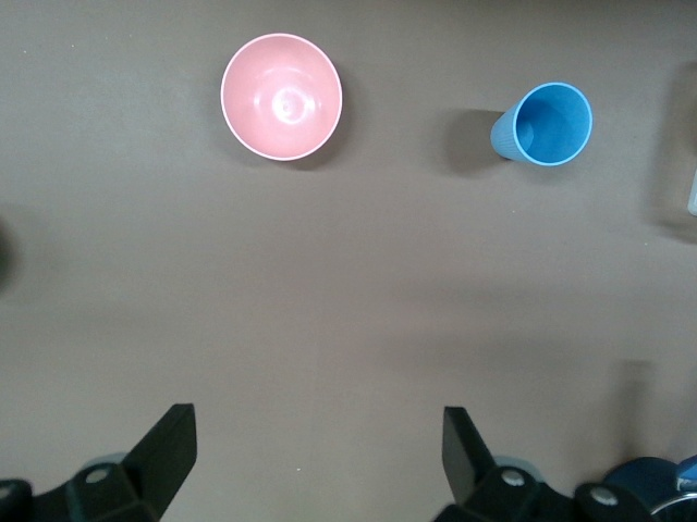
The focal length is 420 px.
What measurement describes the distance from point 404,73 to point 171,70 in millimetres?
285

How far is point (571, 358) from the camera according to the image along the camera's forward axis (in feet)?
1.944

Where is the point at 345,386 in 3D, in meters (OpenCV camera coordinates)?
(-0.008, 0.175, 0.593)

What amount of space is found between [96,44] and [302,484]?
0.650 m

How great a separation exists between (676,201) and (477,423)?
405mm

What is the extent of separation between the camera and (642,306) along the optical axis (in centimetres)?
58.0

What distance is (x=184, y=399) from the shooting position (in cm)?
59.3

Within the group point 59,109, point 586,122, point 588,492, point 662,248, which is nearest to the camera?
point 588,492

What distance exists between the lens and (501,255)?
56.2 centimetres

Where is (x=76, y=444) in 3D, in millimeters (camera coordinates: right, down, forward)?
(-396, 263, 602)

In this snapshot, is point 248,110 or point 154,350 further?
point 154,350

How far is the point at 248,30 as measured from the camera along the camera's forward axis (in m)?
0.504

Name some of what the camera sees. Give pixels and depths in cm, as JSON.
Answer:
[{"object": "bowl", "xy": [280, 97], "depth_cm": 50.6}, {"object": "cup", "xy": [549, 123], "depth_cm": 49.4}]

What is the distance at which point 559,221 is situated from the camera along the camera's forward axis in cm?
55.5

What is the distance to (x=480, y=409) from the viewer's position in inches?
23.80

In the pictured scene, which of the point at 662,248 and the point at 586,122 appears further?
the point at 662,248

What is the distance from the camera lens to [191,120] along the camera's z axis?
1.713 ft

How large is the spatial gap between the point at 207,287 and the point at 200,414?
188 mm
